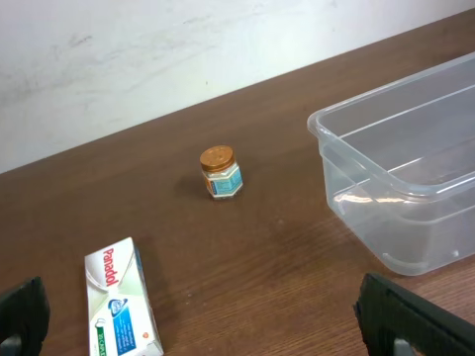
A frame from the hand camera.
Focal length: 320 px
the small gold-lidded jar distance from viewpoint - 361 millimetres
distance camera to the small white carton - 247 millimetres
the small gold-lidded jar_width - 40 millimetres
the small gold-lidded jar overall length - 62 millimetres
